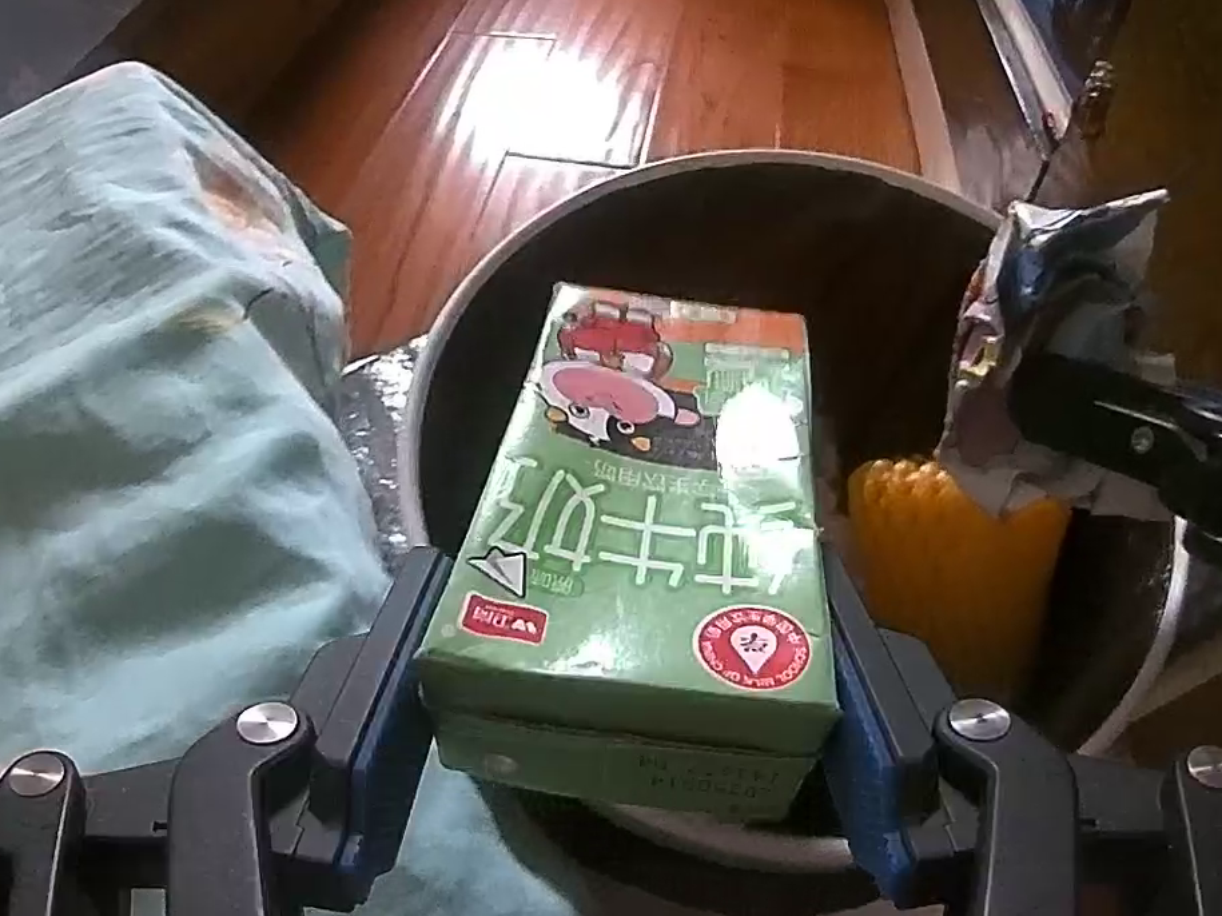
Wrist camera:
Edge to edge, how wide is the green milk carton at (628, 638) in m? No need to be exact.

0.04

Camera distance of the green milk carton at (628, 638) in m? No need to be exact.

0.09

